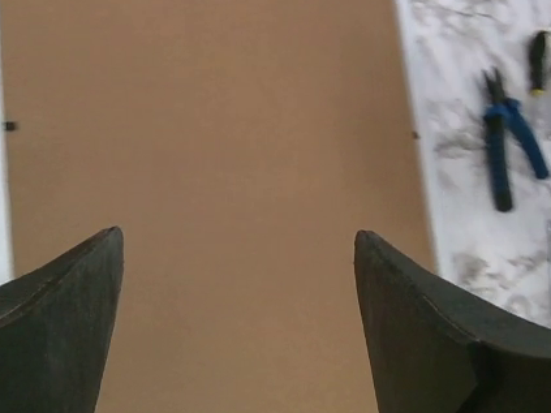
Along the camera's viewing axis, pixel [409, 287] is 10.1 centimeters out.
From the camera's viewpoint, the farther of pixel [459, 14] and pixel [186, 29] is pixel [459, 14].
In camera coordinates, pixel [317, 155] has a depth of 34.4 centimeters.
Measured from the camera, pixel [452, 223] is 47.2 centimeters away.
The distance between the lens and pixel [76, 142] is 24.1 centimeters.
